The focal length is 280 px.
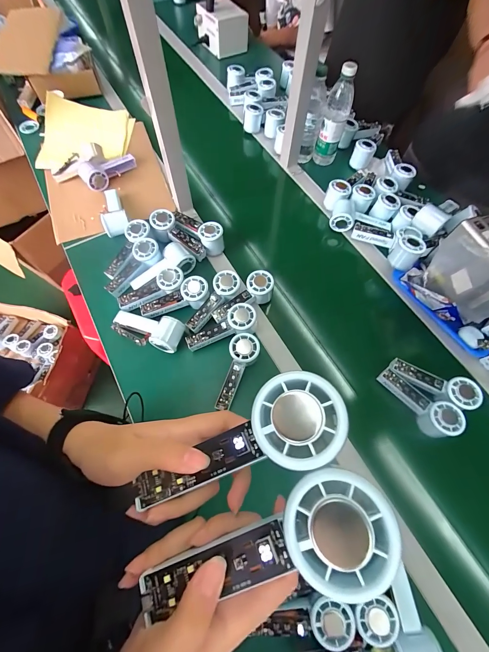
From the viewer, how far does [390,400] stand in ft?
2.217

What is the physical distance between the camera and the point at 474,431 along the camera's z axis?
23.30 inches

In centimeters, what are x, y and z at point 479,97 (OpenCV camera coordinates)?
(44.1, -42.9, 52.0)

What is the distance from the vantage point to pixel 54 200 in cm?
74.9

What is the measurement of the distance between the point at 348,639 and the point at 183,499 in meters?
0.377

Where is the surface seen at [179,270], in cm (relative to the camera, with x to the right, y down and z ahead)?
(-14.1, -12.0, 60.1)

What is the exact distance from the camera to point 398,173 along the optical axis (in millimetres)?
736

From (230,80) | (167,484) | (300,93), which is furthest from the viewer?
(230,80)

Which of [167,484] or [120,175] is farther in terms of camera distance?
[120,175]

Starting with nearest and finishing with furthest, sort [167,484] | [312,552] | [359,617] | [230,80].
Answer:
1. [312,552]
2. [167,484]
3. [359,617]
4. [230,80]

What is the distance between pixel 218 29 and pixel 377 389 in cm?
137.8

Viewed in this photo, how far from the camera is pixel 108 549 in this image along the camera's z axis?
22.4 cm

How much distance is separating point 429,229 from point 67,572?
2.613 feet

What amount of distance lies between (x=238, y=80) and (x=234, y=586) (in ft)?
4.020

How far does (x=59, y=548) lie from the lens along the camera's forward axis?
20.7 cm

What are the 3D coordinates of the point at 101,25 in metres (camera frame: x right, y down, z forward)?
(-0.767, -1.609, 1.482)

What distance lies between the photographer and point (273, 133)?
32.94 inches

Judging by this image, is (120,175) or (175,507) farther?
(120,175)

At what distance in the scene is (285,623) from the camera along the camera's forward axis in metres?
0.383

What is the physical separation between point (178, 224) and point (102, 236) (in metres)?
0.201

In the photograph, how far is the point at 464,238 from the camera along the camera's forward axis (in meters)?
0.490

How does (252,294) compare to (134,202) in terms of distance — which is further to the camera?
(134,202)

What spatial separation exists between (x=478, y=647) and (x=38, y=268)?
5.436ft
